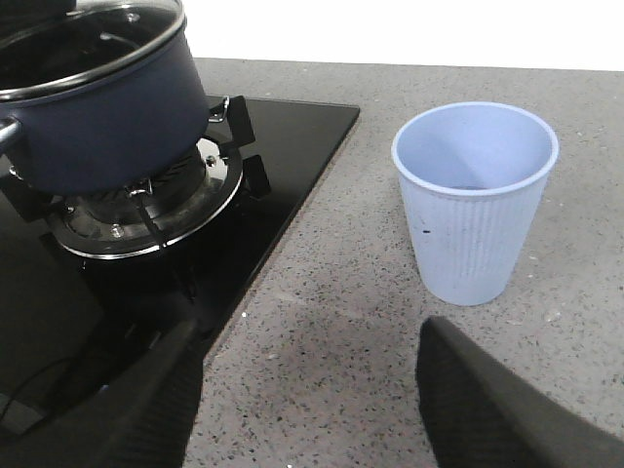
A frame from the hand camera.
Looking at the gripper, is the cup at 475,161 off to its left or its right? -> right
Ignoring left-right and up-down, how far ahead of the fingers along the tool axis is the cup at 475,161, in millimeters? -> 190
